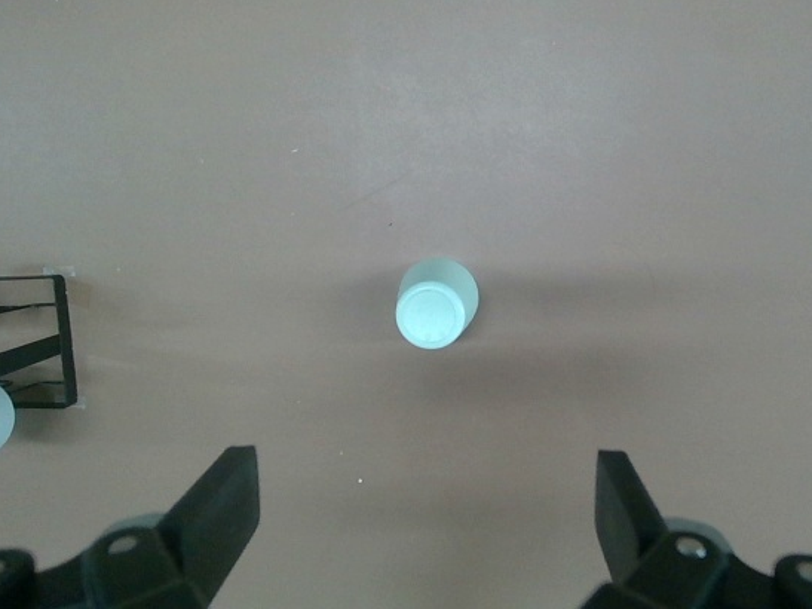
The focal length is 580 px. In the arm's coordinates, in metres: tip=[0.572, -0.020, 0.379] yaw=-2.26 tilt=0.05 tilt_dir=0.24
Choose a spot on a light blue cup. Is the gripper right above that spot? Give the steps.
Light blue cup: at (435, 308)
Where the gripper would land: (470, 286)
Error right in the picture ≈ -0.026 m
Error up in the picture ≈ -0.009 m
Picture right, in the arm's axes = (cos(yaw), sin(yaw)) = (cos(-2.26), sin(-2.26)) = (-0.636, -0.772)
Picture up, in the arm's axes = (-sin(yaw), cos(yaw)) = (0.772, -0.636)
Move = error right × picture right + error up × picture up = -0.026 × (-0.636, -0.772) + (-0.009) × (0.772, -0.636) = (0.010, 0.026) m
Goal = tip + move = (0.572, -0.020) + (0.010, 0.026) = (0.582, 0.006) m
Distance to move = √(0.010² + 0.026²) = 0.028 m
Lined up (within 0.02 m)? 0.028 ≥ 0.02, so no
